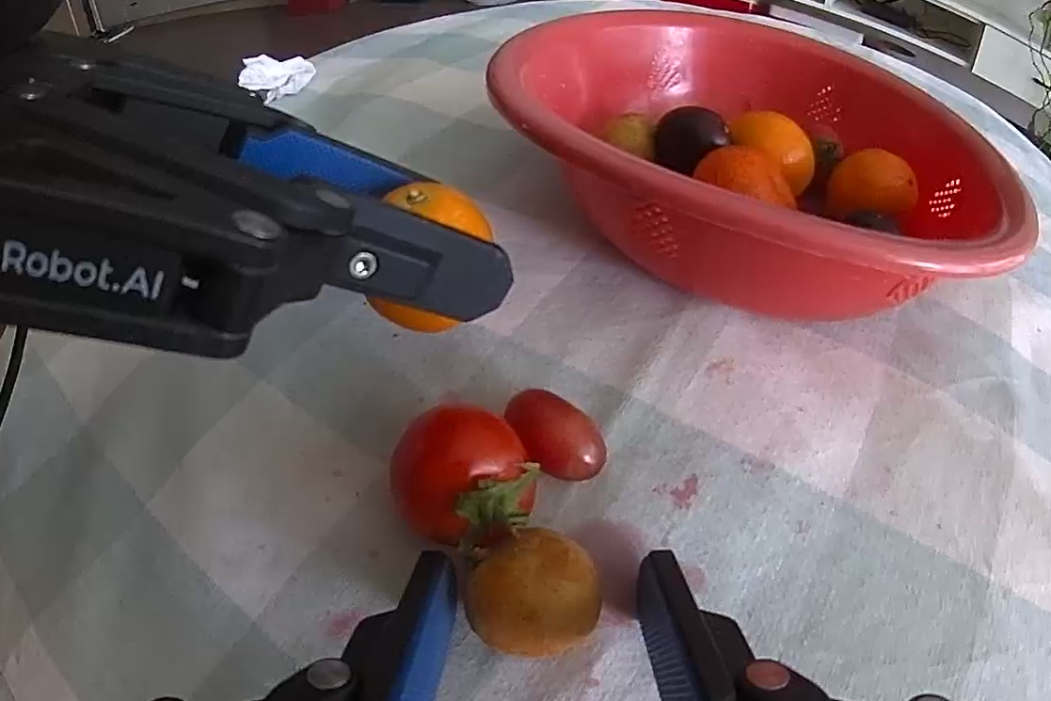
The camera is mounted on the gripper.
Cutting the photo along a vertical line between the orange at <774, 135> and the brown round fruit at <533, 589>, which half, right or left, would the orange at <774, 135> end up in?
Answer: right
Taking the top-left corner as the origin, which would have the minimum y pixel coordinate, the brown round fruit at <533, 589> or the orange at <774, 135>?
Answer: the orange
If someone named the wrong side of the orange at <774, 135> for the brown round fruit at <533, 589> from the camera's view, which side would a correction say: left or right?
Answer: left
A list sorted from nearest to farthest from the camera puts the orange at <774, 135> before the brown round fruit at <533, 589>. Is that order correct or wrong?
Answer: wrong
